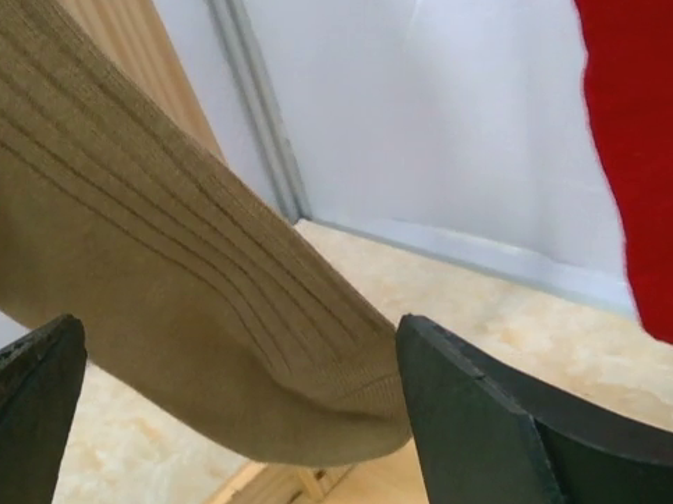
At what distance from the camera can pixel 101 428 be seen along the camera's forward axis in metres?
0.543

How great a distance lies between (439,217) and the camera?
661 millimetres

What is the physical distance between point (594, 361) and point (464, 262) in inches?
7.11

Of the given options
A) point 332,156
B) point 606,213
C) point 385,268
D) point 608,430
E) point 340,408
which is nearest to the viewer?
point 608,430

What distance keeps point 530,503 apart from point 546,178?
493 mm

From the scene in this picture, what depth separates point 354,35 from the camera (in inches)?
23.49

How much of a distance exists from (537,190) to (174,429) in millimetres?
384

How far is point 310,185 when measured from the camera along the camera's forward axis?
2.593 feet

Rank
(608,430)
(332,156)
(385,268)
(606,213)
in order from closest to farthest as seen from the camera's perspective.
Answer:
(608,430), (606,213), (385,268), (332,156)

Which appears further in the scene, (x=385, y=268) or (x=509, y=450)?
(x=385, y=268)

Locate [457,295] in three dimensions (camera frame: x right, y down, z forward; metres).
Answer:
(0.111, 0.041, 0.583)

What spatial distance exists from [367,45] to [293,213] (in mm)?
279

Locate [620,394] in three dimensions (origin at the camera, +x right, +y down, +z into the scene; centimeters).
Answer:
(19.7, 10.0, 44.9)

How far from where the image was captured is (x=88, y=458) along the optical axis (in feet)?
1.681

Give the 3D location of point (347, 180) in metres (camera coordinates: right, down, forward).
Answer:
(0.011, -0.086, 0.729)

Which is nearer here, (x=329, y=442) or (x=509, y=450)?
(x=509, y=450)

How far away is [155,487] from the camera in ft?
1.535

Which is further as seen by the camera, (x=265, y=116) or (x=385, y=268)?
(x=265, y=116)

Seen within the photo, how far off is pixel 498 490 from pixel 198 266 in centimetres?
8.6

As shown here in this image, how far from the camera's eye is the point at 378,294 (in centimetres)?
61.7

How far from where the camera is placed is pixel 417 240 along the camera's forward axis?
678 mm

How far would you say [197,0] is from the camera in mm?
665

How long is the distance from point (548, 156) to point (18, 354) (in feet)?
1.625
